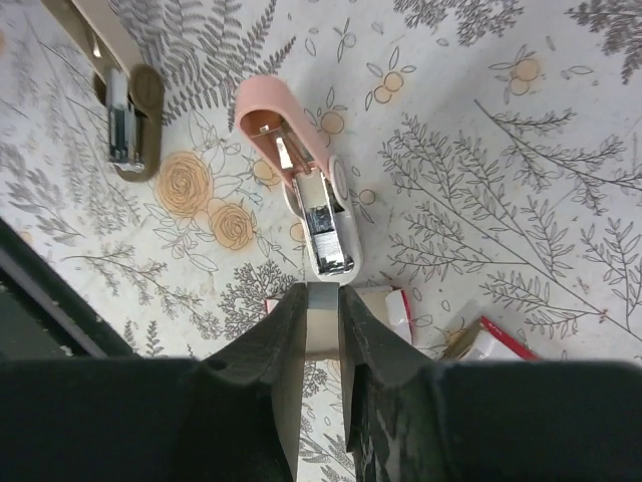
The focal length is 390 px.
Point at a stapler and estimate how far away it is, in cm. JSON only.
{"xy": [271, 117], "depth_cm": 14.8}
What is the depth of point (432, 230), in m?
0.199
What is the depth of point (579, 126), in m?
0.176
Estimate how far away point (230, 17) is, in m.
0.215
